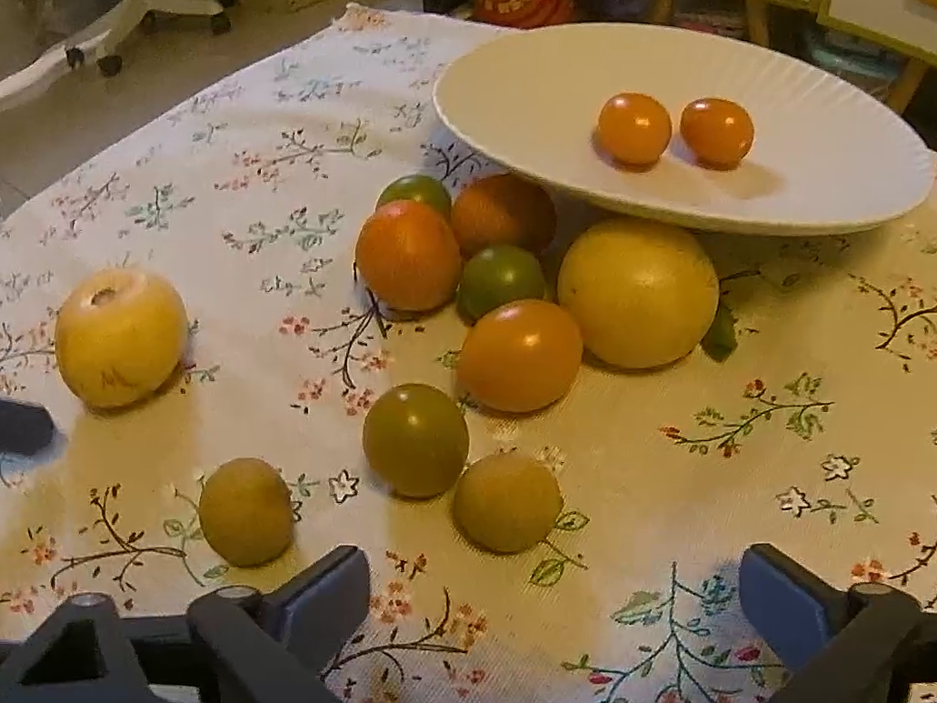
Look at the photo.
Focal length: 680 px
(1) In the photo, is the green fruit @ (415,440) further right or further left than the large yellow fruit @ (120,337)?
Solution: right
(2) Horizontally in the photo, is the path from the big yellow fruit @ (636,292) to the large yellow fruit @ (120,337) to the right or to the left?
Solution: left
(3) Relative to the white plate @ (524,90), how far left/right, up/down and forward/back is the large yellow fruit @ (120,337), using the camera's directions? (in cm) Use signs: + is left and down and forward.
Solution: [12.1, 12.2, -10.8]
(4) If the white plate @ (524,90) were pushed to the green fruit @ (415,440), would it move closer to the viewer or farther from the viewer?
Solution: closer
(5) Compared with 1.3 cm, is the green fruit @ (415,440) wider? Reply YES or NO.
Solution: YES
